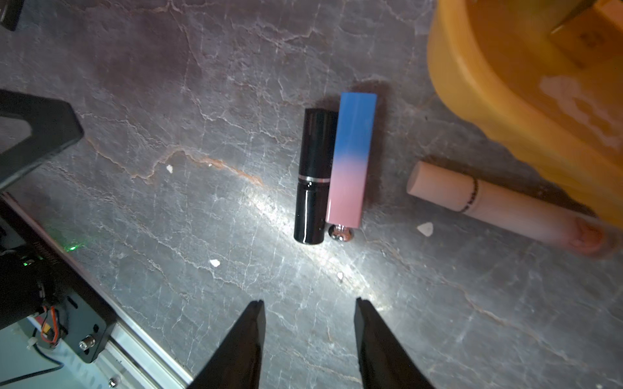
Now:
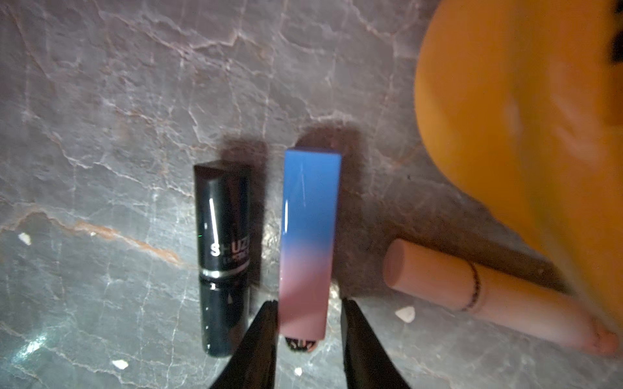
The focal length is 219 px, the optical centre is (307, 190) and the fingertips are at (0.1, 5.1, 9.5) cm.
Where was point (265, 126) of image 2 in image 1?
[326, 87]
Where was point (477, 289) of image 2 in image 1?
[475, 190]
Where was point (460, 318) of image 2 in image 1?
[471, 233]
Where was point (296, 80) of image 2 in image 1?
[347, 55]
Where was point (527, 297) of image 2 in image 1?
[518, 200]
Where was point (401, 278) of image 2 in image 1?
[415, 183]
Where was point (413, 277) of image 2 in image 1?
[426, 181]
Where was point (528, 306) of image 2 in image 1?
[518, 206]
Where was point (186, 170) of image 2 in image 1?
[272, 119]
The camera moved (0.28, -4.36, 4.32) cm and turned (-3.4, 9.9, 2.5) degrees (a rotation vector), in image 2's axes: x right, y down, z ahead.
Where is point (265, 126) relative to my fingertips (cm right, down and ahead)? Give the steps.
In image 1: (326, 87)
Lens distortion: small, but non-square pixels can throw off triangulation
Depth by eye ~ 8.9 cm
Right of the camera ~ -1.7 cm
Down from the camera ~ -2.4 cm
From the fingertips = (right, down, depth) - fingertips = (-1.7, -2.4, 8.9) - (0.1, 5.1, 9.5) = (-1.8, -7.5, -0.6) cm
Between the fingers? no
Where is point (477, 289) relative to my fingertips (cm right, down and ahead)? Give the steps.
In image 1: (475, 190)
Lens distortion: small
With the camera's turn undone = (475, 190) rotated by (3.4, -9.9, -2.5) degrees = (421, 172)
Shift in y = 172 - 289 = -117 px
Pixels from centre = 172 - 190 = -18 px
Depth = (focal length * move down - pixels from centre * move ahead) / shift = (219 * (-4.36) - (-18) * 4.32) / (-117) = (-954.84 - (-77.76)) / (-117) = -877.08 / (-117) = 7.5 cm
Right of the camera ~ 5.9 cm
Down from the camera ~ 3.2 cm
From the fingertips = (right, down, depth) - fingertips = (5.9, 3.2, 7.5) - (0.1, 5.1, 9.5) = (5.8, -1.9, -2.0) cm
Between the fingers? no
